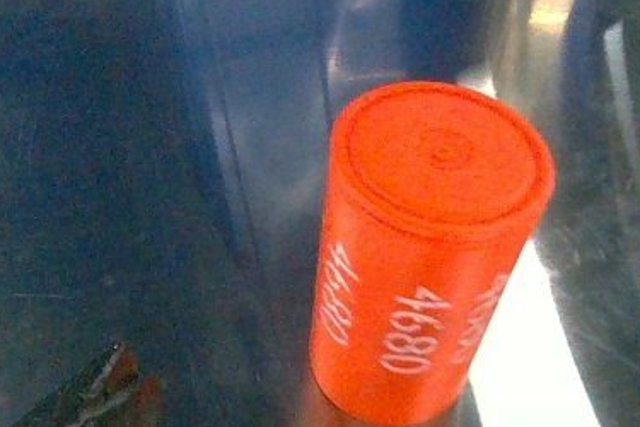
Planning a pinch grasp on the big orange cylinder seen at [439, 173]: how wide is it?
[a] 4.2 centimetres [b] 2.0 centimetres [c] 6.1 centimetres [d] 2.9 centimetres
[a] 4.2 centimetres
